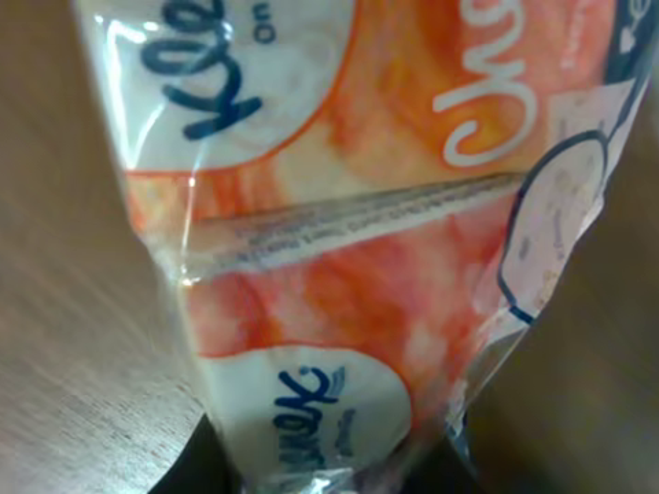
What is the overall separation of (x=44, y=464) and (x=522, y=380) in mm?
223

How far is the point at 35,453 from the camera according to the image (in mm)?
157

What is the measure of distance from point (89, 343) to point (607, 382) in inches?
11.02

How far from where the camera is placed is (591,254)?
0.23 meters

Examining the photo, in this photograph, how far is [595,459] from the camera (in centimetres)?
28.8

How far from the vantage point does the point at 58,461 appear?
161 mm

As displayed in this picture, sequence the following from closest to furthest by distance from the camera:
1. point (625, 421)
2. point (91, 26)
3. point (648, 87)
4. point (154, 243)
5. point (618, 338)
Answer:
point (91, 26) → point (154, 243) → point (648, 87) → point (618, 338) → point (625, 421)

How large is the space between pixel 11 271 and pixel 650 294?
0.31 metres

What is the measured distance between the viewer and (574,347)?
247mm

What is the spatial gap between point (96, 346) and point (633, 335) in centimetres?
28.4

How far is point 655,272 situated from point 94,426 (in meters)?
0.29

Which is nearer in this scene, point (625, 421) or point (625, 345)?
point (625, 345)

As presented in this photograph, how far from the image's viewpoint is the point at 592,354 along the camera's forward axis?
0.26 m

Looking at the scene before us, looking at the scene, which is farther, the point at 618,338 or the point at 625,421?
the point at 625,421

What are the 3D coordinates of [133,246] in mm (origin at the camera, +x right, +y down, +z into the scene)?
(-66, 0, 149)

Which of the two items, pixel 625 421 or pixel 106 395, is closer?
pixel 106 395

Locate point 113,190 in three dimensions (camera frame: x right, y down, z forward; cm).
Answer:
(-7.0, -1.8, 14.2)

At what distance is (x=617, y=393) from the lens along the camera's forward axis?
0.28 metres

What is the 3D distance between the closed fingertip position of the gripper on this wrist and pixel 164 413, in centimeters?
10.2

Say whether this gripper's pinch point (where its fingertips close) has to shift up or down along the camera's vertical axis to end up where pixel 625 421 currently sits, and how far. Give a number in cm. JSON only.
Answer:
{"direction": "down", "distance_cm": 7.9}

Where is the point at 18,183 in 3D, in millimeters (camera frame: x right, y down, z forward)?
(-94, -19, 132)

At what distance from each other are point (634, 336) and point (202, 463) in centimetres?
28.6

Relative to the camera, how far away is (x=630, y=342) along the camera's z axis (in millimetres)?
264

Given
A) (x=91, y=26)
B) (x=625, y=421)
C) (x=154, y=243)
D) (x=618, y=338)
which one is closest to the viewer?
(x=91, y=26)

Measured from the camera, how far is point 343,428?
0.229ft

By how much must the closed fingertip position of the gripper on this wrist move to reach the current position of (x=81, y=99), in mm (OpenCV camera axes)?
(-72, -78, 36)

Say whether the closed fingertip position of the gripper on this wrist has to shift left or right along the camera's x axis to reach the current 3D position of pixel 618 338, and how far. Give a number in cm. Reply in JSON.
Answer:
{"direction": "right", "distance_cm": 17.0}
